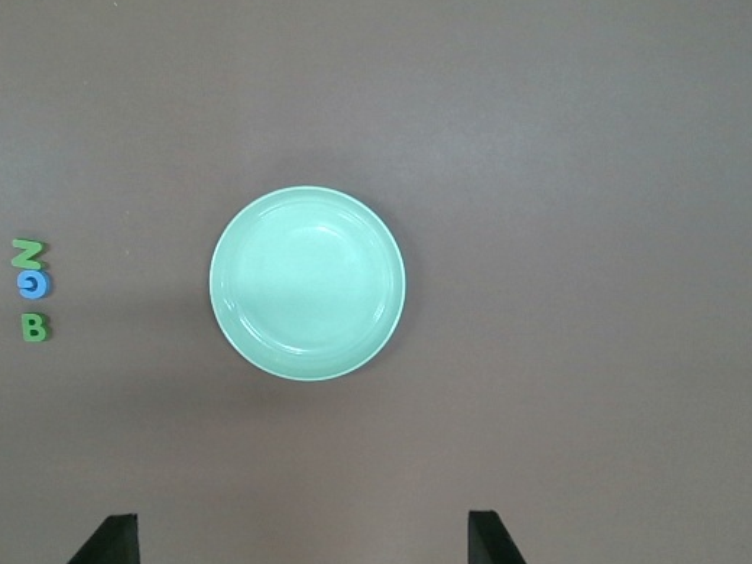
sensor-to-pale green plate seen at x=307, y=284 distance (cm) = 58.6
required vertical TCP shift to the pale green plate seen at x=307, y=284, wrist frame (cm; count down as positive) = -4.7
